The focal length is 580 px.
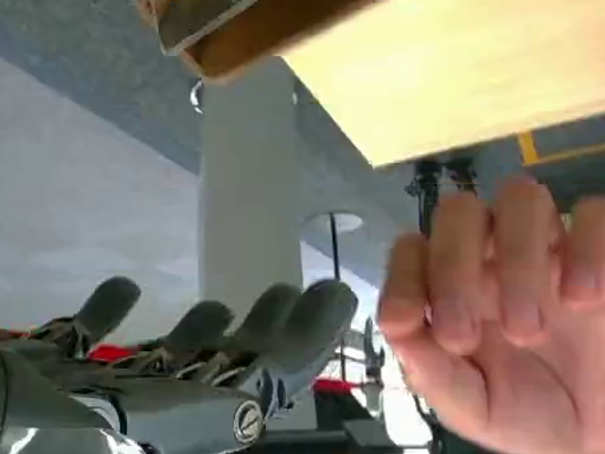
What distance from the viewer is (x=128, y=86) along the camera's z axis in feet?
5.565

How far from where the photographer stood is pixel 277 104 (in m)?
1.399

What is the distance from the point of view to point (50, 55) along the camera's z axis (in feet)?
5.033

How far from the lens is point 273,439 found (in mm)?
1021
